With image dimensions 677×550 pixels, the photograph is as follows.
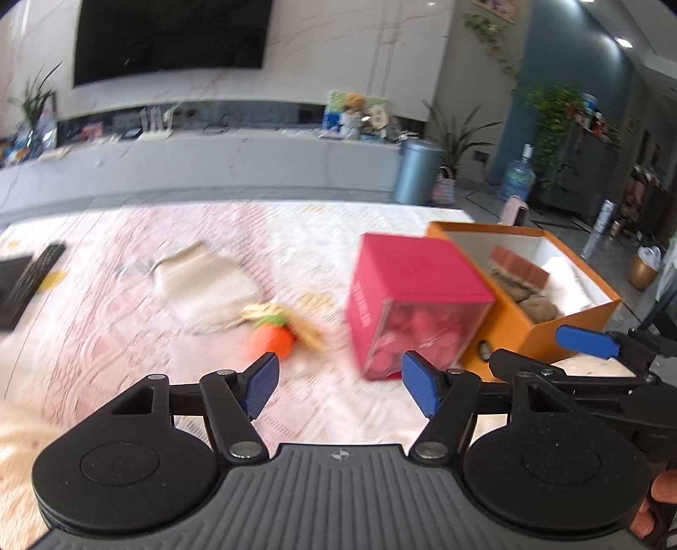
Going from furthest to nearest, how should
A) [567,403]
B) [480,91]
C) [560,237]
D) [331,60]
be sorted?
[560,237] → [480,91] → [331,60] → [567,403]

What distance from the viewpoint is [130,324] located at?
0.320 metres

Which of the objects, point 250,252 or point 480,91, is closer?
point 250,252

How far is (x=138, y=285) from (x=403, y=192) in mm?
1679

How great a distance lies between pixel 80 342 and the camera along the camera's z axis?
0.278 metres

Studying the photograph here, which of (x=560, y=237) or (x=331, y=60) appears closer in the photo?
(x=331, y=60)

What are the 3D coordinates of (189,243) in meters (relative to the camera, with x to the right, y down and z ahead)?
(-0.243, -0.063, 0.467)

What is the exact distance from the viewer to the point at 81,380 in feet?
0.794

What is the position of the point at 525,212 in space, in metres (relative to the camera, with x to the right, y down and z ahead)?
(1.166, -0.442, 1.711)

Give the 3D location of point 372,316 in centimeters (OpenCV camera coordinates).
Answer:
(3.0, 3.1, 29.0)

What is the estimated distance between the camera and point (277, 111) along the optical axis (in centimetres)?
169.9

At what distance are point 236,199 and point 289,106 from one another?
0.698 meters

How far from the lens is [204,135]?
4.790 feet

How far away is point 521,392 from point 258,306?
32.2cm

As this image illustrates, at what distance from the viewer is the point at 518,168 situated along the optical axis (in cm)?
216.5

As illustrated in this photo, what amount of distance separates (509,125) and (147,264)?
264.9cm

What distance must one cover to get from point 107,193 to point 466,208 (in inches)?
90.42

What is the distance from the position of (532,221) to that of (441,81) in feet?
4.235

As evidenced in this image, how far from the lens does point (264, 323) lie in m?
0.318

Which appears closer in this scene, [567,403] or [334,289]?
[567,403]

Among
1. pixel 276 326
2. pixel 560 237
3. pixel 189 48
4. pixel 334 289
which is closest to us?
pixel 276 326

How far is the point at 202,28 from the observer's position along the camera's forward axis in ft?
3.755

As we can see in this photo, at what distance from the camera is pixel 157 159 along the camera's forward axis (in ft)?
4.603
